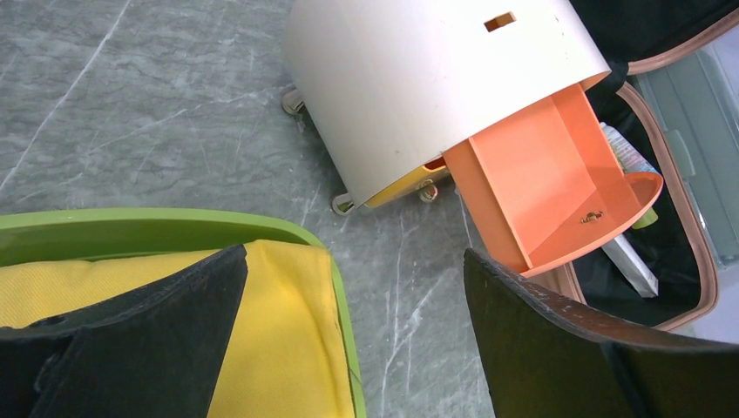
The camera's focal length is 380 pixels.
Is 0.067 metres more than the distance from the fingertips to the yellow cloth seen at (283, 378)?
No.
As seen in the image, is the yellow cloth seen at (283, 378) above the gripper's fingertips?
No.
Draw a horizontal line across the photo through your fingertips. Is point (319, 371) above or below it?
Below.
